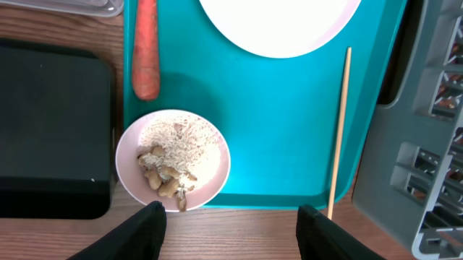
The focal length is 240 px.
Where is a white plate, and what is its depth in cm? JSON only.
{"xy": [278, 28], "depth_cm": 26.4}
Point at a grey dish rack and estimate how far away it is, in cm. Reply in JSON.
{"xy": [409, 186], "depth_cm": 26.9}
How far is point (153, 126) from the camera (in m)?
0.274
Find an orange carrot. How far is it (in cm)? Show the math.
Pixel: (145, 60)
Endpoints: (134, 50), (158, 50)
Size in pixels = 158 - 134 = 24 px
True size: about 2.3 cm
Depth = focal length * true size / size in pixels = 240 * 2.3 / 24 = 23.0 cm
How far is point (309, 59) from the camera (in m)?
0.284
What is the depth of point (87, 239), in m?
0.318
